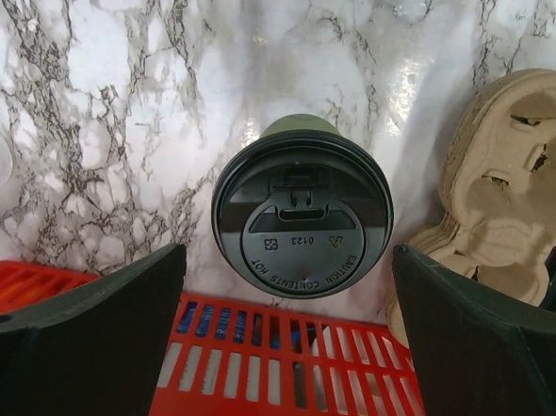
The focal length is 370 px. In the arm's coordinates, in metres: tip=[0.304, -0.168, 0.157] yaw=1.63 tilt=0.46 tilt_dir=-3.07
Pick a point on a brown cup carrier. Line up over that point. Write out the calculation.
Brown cup carrier: at (520, 187)
Spot straight below the gripper: (290, 224)
Error right in the picture ≈ 0.165 m
Error up in the picture ≈ -0.020 m (as if seen from straight overhead; perspective puts the point's pixel above the landing spot)
Picture right, in the arm's axes = (cos(yaw), sin(yaw)) = (cos(1.63), sin(1.63)) = (-0.059, 0.998)
Picture up, in the arm's axes = (-sin(yaw), cos(yaw)) = (-0.998, -0.059)
Move = error right · picture right + error up · picture up = 0.165 · (-0.059, 0.998) + (-0.020) · (-0.998, -0.059) = (0.010, 0.166) m
New position = tip + move = (0.304, -0.168) + (0.010, 0.166) = (0.314, -0.002) m
Length of the move = √(0.010² + 0.166²) = 0.166 m
Lined up to begin with (within 0.02 m)? 0.166 ≥ 0.02, so no
